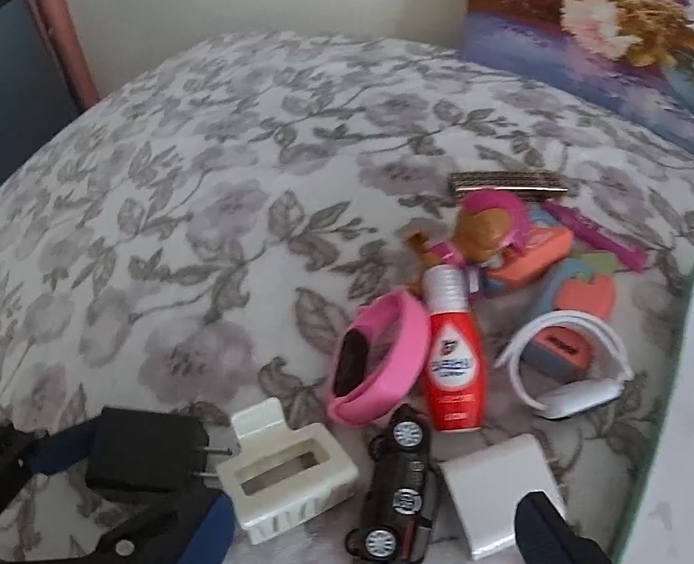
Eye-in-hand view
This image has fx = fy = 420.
Operator: Determine whether the point at [167, 86] or the point at [129, 484] is closer to the camera. Reply in plain English.
Robot: Between the point at [167, 86] and the point at [129, 484], the one that comes first in depth is the point at [129, 484].
Operator: Estimate the camera's range to the point at [642, 300]. Reply in plain English.
Robot: The distance between the camera and the point at [642, 300] comes out to 21.4 cm.
Operator: Compare the depth of the point at [656, 400] and the point at [242, 292]. Which is farther? Reply in plain English.
Robot: Checking the point at [656, 400] against the point at [242, 292], the farther from the camera turns out to be the point at [242, 292].
Operator: Is the point at [131, 436] nearer than 8.9 cm to the camera or not?
Robot: nope
Operator: i need the depth for the point at [273, 406]
Reply in plain English.
Robot: Looking through the camera, the point at [273, 406] is about 16.8 cm away.
Operator: Straight-line distance, the point at [131, 436] to the point at [656, 400]? Reply in plain English.
Robot: Going straight from the point at [131, 436] to the point at [656, 400] covers 27.1 cm.
Operator: So how far is the point at [642, 300] from the point at [167, 86]? Reply in plain English.
Robot: The straight-line distance between the point at [642, 300] and the point at [167, 86] is 63.1 cm.
